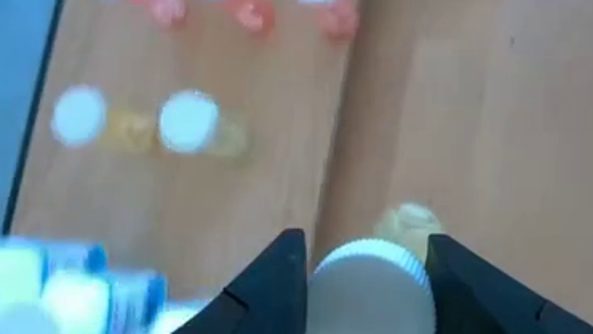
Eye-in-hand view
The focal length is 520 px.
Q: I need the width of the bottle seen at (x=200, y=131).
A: 29 millimetres or so.
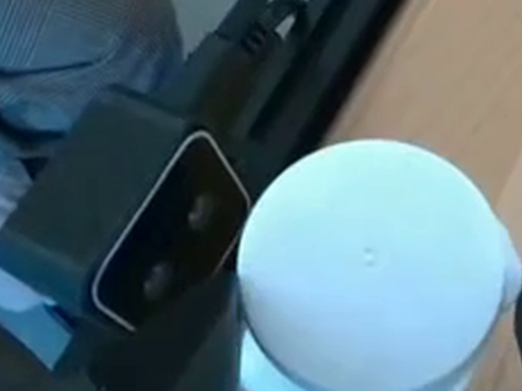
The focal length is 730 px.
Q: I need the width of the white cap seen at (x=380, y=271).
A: 38 millimetres or so.
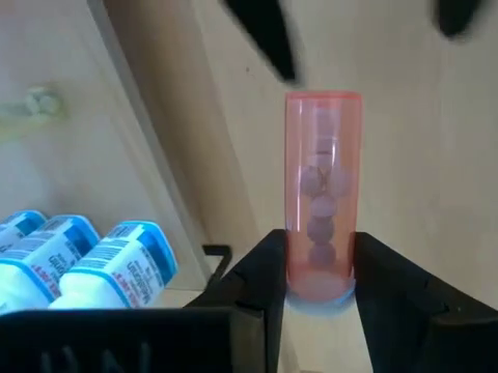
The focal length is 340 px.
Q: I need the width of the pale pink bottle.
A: 22 millimetres or so.
